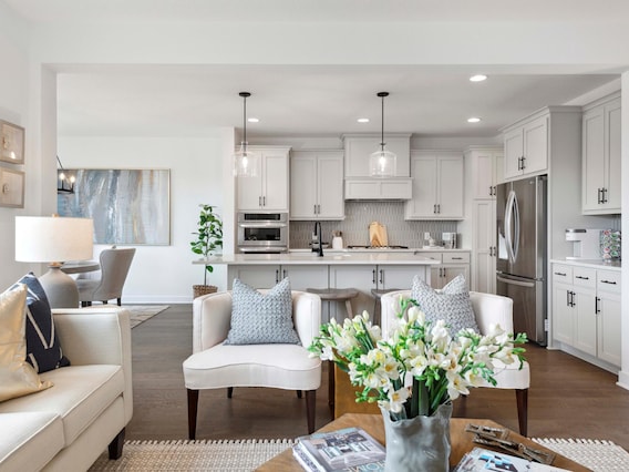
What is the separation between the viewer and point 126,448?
2245 mm

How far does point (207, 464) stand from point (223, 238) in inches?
164

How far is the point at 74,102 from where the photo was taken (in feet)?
15.5

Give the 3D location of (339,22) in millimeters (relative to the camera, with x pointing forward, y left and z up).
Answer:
(3073, -172, 1488)

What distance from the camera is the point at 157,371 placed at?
11.4 feet

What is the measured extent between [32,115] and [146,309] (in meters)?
3.49

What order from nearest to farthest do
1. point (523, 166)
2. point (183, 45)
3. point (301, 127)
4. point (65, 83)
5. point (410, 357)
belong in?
point (410, 357) → point (183, 45) → point (65, 83) → point (523, 166) → point (301, 127)

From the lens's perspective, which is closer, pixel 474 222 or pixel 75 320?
pixel 75 320

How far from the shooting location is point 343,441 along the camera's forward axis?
142 cm

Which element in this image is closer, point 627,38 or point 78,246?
point 78,246

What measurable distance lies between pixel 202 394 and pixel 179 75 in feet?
8.90

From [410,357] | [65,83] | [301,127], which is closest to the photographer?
[410,357]

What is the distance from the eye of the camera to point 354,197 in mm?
6369

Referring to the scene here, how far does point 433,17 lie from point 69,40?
254 cm

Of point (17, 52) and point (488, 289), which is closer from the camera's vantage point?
point (17, 52)

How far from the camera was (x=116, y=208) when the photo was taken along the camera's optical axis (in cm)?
647

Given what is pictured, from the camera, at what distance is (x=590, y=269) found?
3.83 meters

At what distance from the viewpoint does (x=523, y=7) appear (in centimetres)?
290

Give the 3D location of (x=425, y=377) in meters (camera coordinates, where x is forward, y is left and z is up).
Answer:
(1.07, -0.27, -0.34)

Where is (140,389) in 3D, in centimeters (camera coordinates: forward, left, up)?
(309, 124, -109)

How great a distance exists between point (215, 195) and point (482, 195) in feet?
12.7

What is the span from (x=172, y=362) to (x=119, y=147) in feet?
13.2

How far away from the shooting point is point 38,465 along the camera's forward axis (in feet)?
4.58
